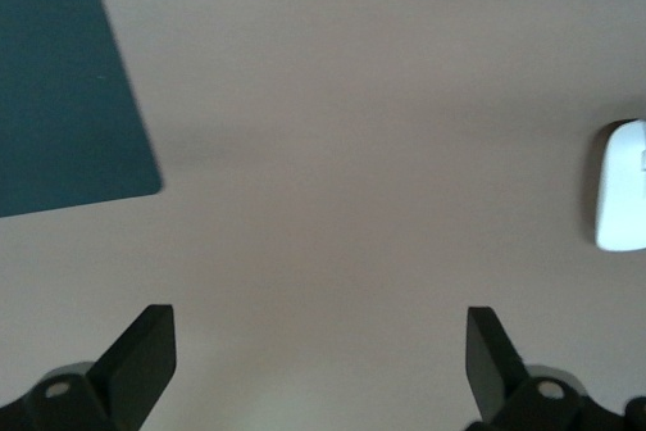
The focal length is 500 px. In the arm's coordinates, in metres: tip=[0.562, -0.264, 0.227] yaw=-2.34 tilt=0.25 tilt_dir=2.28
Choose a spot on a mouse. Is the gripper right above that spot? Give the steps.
Mouse: at (645, 155)
Spot straight below the gripper: (344, 126)
Gap right in the image ≈ 0.223 m
Gap up in the image ≈ -0.018 m
Image right, in the arm's axes = (cos(yaw), sin(yaw)) = (cos(-2.34), sin(-2.34)) = (-0.696, -0.718)
Image up, in the arm's axes = (-sin(yaw), cos(yaw)) = (0.718, -0.696)
Move = gap right · image right + gap up · image up = 0.223 · (-0.696, -0.718) + (-0.018) · (0.718, -0.696) = (-0.168, -0.148) m
Goal = tip + move = (0.562, -0.264) + (-0.168, -0.148) = (0.394, -0.412) m
Distance to move = √((-0.168)² + (-0.148)²) = 0.224 m
Lined up (within 0.02 m)? 0.224 ≥ 0.02, so no
